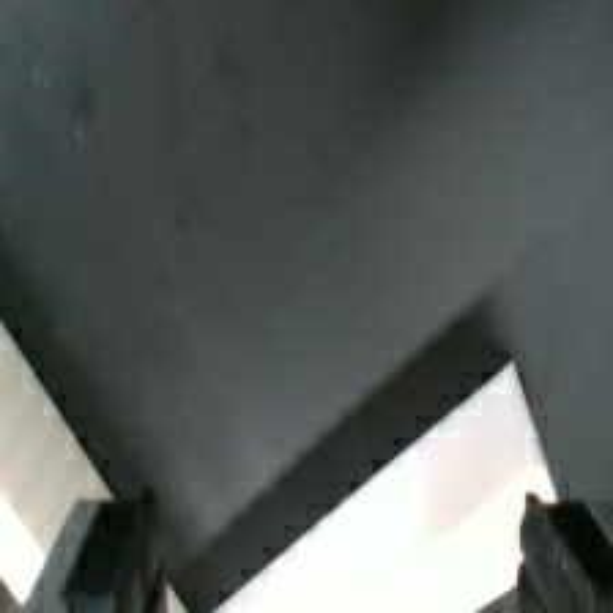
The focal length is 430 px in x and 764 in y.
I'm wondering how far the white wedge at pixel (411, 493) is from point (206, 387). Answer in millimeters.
81 mm

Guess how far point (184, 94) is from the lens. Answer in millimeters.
134 mm

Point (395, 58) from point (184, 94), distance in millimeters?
64 mm

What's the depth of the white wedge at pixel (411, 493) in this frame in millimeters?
162 mm

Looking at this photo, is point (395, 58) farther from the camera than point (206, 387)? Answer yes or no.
no

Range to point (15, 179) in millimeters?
148 mm

